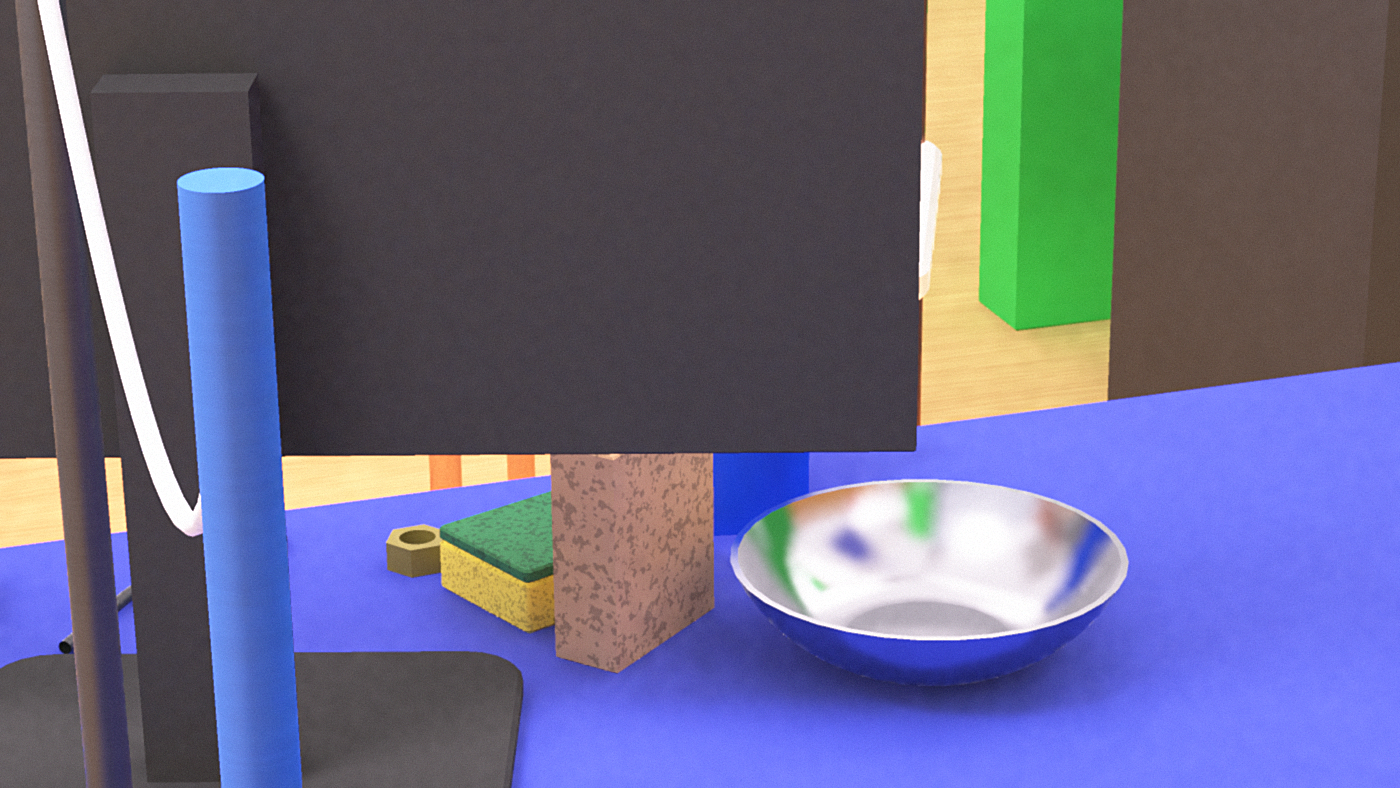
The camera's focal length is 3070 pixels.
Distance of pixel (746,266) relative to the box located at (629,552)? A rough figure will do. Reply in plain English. Straight line: 0.2m.
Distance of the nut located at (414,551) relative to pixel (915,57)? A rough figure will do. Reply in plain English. Straight line: 0.4m.
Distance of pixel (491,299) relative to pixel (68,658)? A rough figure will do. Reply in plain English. Straight line: 0.3m.
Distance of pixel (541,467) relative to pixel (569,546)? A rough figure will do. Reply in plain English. Straight line: 2.1m.
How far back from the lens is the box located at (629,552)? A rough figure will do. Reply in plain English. About 1.3m.
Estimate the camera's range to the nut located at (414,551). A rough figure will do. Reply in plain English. 1.4m.
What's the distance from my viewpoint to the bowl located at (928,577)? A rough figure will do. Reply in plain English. Looks like 1.3m.
